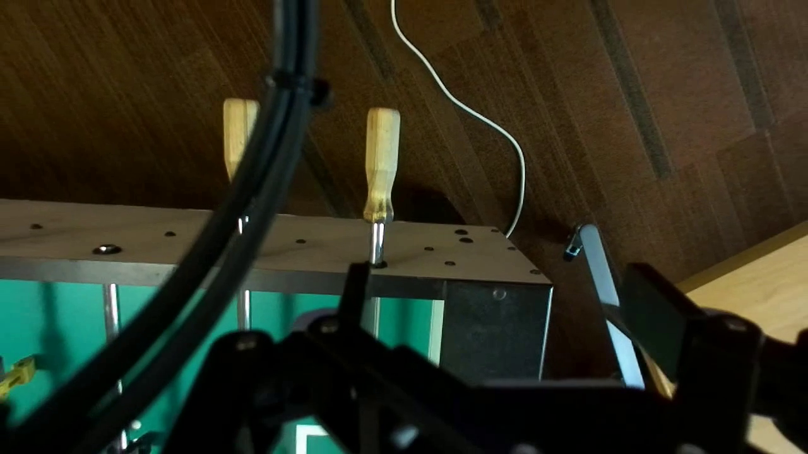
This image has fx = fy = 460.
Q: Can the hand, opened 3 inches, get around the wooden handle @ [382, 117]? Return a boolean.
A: true
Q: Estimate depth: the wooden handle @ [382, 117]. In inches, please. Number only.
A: 19.1
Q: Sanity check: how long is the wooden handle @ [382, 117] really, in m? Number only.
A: 0.123
